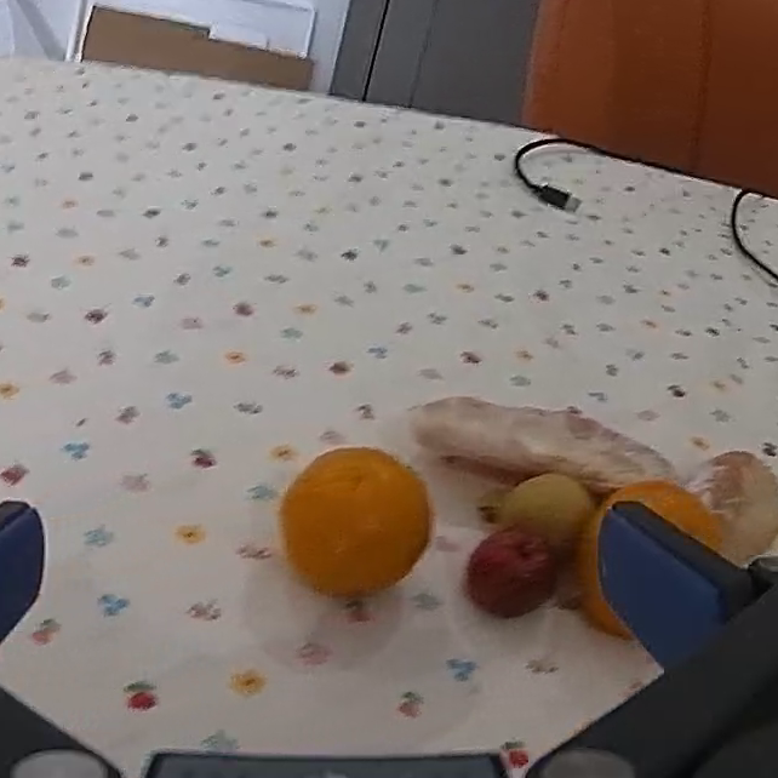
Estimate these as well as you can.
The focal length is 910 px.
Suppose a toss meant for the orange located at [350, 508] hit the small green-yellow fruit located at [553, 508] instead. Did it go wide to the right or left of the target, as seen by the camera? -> Right.
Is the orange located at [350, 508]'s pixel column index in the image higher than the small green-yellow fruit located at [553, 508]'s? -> No.
